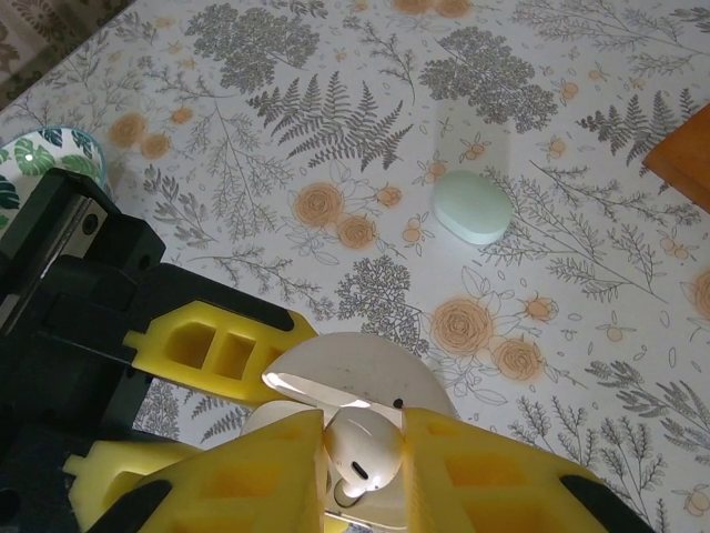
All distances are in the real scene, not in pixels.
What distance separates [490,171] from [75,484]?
322 millimetres

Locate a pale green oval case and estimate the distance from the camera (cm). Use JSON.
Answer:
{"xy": [472, 209], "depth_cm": 30.2}

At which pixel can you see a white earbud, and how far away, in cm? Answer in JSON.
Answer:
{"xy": [365, 449], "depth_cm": 8.3}

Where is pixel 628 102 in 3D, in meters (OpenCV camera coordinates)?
(0.217, -0.131, 0.344)

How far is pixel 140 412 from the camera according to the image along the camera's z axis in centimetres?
30.9

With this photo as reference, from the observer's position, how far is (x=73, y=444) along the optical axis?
0.298 feet

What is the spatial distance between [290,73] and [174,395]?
0.990ft

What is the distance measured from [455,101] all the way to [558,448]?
27.7cm

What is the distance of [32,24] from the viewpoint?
499mm

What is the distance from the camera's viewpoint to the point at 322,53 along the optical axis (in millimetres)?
414

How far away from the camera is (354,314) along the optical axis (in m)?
0.313

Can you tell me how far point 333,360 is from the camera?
9.6cm

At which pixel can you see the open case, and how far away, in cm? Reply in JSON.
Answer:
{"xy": [355, 371], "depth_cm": 9.4}

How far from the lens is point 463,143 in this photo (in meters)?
0.353

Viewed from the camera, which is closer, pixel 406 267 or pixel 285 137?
pixel 406 267

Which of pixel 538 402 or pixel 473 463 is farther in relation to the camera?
pixel 538 402

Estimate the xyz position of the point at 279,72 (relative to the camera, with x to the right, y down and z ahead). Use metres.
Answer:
(-0.076, -0.185, 0.414)

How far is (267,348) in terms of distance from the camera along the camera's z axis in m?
0.111

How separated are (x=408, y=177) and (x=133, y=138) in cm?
26.7

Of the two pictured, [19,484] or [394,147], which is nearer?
[19,484]
